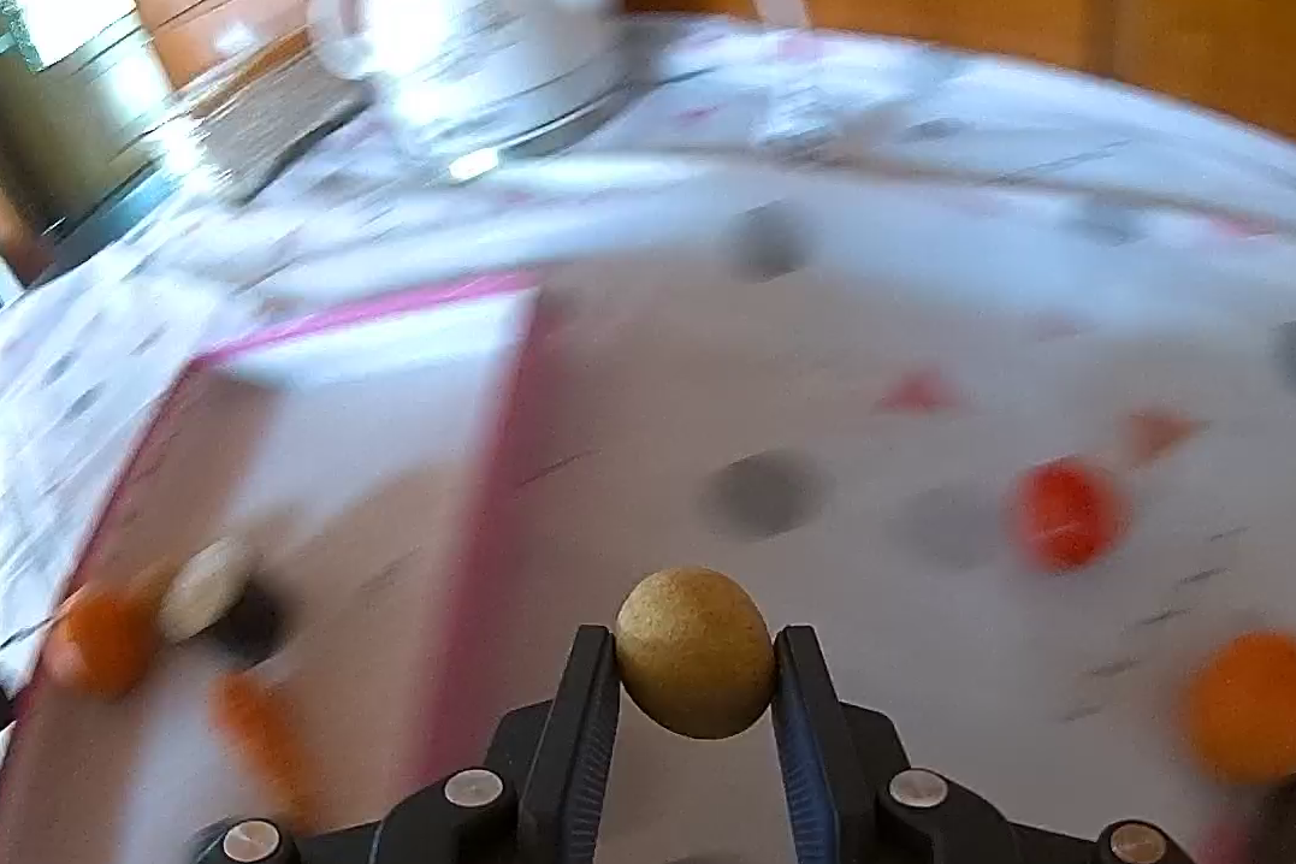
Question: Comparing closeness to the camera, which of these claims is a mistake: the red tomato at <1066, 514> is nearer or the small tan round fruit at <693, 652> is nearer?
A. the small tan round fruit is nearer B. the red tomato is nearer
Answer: B

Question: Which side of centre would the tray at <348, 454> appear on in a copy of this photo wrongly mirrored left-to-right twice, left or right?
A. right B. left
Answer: B

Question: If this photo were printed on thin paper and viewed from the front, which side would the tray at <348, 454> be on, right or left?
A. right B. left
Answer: B

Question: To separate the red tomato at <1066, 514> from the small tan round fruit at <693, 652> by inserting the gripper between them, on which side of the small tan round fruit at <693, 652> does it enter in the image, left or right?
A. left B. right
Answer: B

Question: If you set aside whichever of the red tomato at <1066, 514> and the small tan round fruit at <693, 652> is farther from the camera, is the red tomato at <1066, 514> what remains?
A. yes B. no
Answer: B

